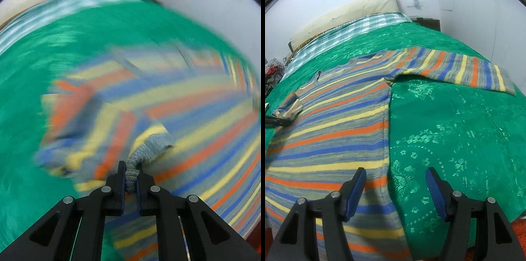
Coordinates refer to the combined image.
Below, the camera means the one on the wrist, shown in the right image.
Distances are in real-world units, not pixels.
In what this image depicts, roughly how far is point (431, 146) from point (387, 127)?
62 millimetres

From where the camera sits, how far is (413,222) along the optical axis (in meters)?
0.09

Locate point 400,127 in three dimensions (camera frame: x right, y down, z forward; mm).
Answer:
(6, -4, 160)

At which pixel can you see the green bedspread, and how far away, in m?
(463, 130), 0.128 m

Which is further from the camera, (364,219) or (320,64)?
(320,64)

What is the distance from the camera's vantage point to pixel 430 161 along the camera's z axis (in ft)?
0.41

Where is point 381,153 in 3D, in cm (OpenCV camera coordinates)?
(-1.6, 2.7, 14.3)

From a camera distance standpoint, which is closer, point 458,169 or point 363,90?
point 458,169

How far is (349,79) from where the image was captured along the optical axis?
10.71 inches

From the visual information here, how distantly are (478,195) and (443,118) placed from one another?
0.330ft

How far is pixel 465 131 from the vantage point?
0.416 ft

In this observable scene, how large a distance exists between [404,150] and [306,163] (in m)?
0.16

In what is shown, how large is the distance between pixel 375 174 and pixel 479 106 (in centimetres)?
16.0

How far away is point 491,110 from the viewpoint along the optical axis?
12.9 cm

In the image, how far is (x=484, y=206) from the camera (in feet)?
0.18

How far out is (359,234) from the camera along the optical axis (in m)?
0.09

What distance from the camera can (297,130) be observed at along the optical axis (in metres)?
0.21

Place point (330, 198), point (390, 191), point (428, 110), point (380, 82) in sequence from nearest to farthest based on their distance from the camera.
point (330, 198) < point (390, 191) < point (428, 110) < point (380, 82)

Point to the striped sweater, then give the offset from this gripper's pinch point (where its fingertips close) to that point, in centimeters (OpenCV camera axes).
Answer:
(337,128), offset (-9.3, -4.5, 5.6)
